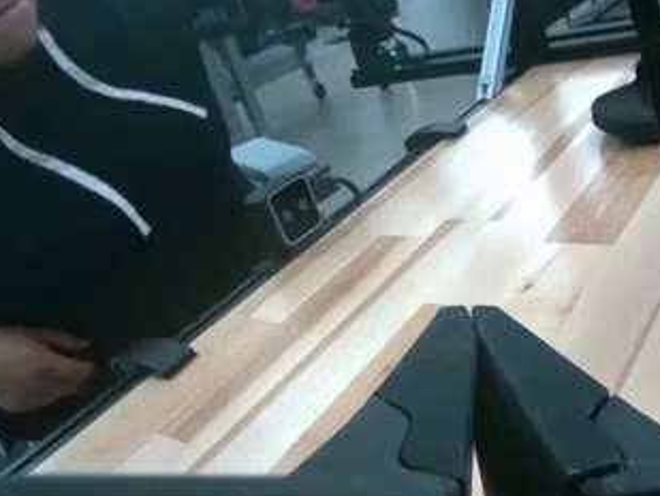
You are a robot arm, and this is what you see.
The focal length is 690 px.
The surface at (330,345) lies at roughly 40.0 cm from the camera.
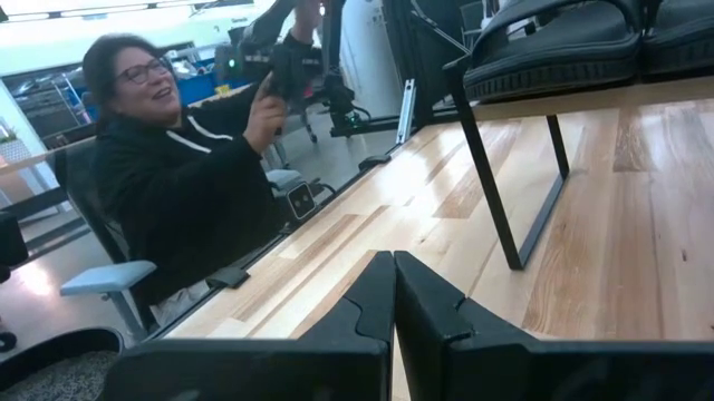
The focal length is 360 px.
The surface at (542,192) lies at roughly 41.6 cm from the camera.
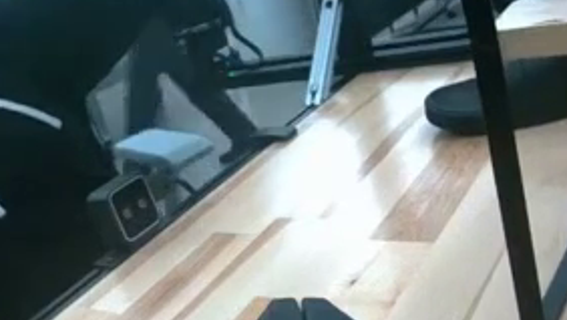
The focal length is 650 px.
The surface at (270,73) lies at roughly 94.1 cm from the camera.
